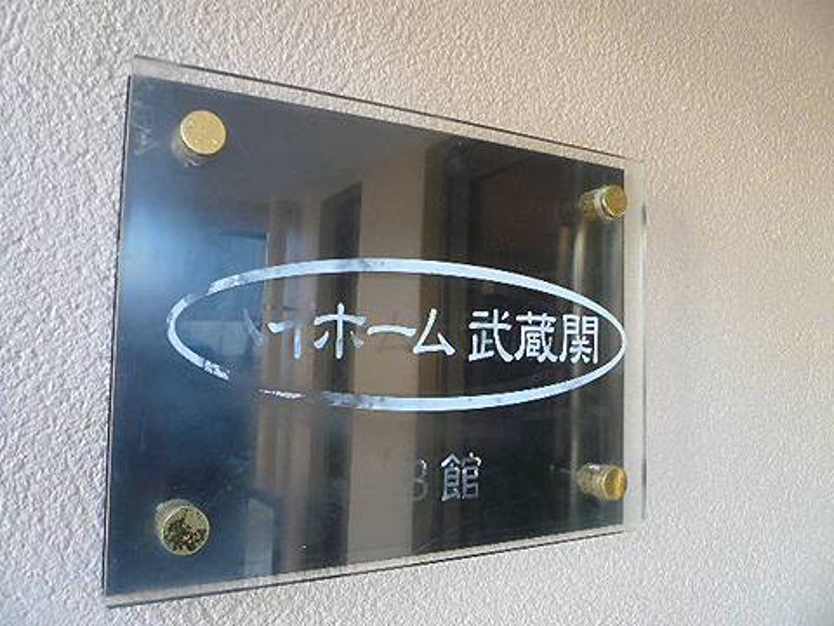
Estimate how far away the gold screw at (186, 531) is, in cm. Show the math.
Edges: (182, 499), (182, 556)
Actual size ≈ 3.1 cm
Size in the image = 556 - 499 = 57 px
Focal length ≈ 680 px
Distance from the camera = focal length · actual size / size in the image = 680 · 3.1 / 57 = 37.0 cm
